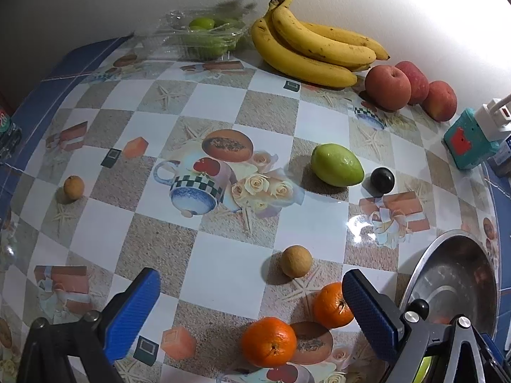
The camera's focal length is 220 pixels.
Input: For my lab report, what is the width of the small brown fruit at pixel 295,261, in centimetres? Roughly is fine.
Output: 3 centimetres
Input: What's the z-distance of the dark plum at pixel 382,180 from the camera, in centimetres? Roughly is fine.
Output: 20 centimetres
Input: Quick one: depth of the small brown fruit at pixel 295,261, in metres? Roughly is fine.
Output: 0.16 metres
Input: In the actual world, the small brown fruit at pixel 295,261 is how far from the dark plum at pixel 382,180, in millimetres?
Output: 129 millimetres
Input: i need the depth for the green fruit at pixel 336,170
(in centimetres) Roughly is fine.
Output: 18 centimetres
